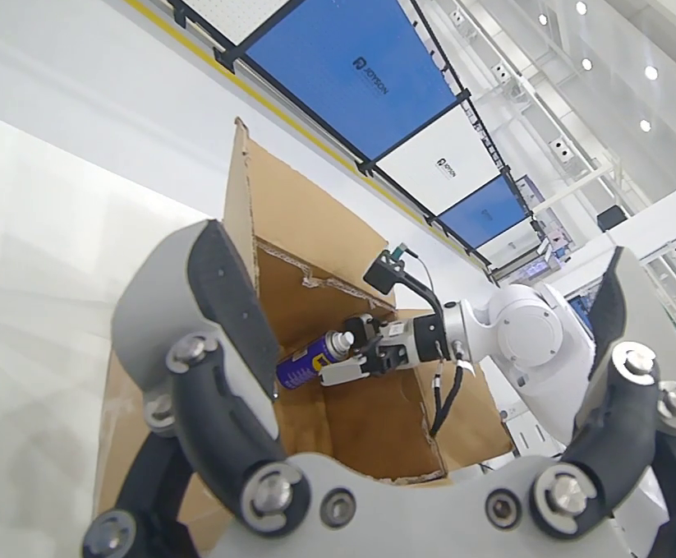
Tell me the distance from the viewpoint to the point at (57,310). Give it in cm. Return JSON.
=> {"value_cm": 41.4}
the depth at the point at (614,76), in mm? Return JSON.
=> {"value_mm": 6965}
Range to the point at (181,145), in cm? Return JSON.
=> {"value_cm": 174.6}
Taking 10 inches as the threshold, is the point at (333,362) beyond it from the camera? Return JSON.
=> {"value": true}
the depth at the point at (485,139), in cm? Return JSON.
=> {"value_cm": 354.0}
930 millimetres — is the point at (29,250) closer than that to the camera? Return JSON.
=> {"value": true}
